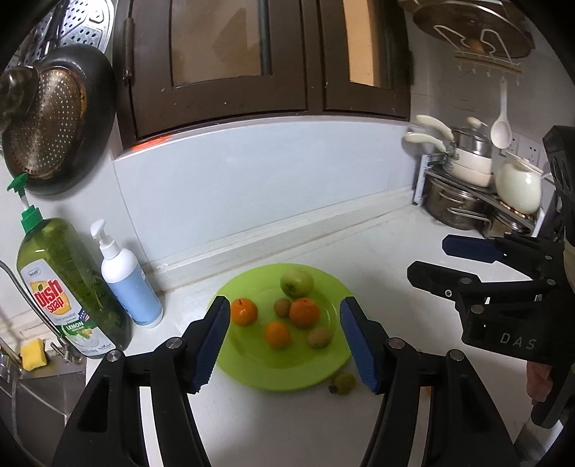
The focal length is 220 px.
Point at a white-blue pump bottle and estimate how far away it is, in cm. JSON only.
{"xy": [122, 273], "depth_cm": 23.2}
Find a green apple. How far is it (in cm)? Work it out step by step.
Location: (296, 282)
Edges: (280, 283), (313, 283)
Size in pixels = 313 − 280 = 33 px
True size ≈ 4.9 cm
Depth = focal length × true size / size in pixels = 220 × 4.9 / 33 = 32.7 cm
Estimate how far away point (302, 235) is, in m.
0.46
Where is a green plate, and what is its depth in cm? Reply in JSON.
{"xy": [246, 357], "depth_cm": 25.4}
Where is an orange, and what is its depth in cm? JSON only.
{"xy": [242, 310], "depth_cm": 28.6}
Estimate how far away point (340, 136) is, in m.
0.40
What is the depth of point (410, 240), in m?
0.46
